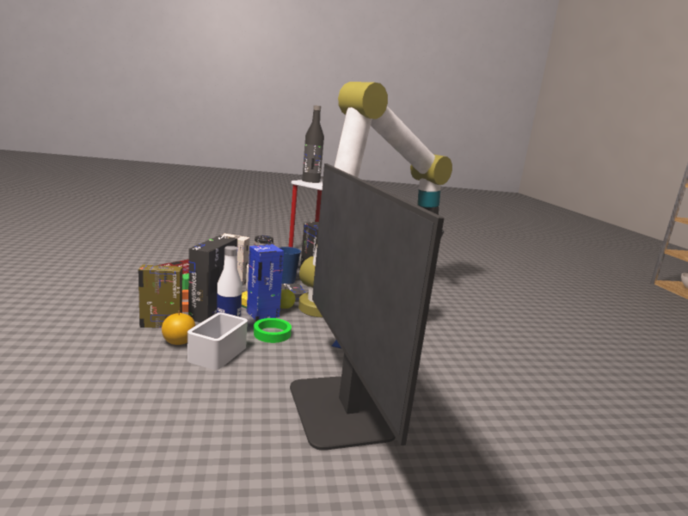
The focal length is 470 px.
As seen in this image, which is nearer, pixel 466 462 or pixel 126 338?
pixel 466 462

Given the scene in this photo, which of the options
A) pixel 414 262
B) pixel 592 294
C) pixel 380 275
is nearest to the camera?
pixel 414 262

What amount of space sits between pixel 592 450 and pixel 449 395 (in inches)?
11.38

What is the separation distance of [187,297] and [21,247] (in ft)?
2.498

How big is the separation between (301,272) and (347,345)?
52.8cm

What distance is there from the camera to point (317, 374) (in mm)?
1060

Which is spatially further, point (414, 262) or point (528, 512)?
point (528, 512)

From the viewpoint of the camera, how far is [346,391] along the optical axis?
919mm

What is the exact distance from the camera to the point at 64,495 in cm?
67.5

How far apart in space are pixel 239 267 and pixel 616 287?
1.547 metres

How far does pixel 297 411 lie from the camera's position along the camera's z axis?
0.916 m

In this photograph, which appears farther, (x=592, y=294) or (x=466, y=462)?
(x=592, y=294)

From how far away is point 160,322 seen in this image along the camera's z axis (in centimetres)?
118.9

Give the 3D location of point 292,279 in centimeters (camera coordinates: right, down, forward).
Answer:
(-17.5, 7.5, 159.2)

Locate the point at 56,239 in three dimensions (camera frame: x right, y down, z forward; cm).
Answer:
(-110.5, -7.1, 179.3)

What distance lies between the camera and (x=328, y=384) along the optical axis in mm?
1006

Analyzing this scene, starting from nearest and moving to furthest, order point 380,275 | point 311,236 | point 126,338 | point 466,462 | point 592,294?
point 380,275 → point 466,462 → point 126,338 → point 311,236 → point 592,294

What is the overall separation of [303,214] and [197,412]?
1895 millimetres

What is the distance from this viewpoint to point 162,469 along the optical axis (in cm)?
74.2

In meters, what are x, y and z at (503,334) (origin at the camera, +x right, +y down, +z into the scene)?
(0.472, 0.225, 1.382)

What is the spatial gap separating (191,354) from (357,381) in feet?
1.300

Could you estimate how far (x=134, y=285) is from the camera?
1.439 m

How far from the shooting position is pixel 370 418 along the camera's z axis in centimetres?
90.8
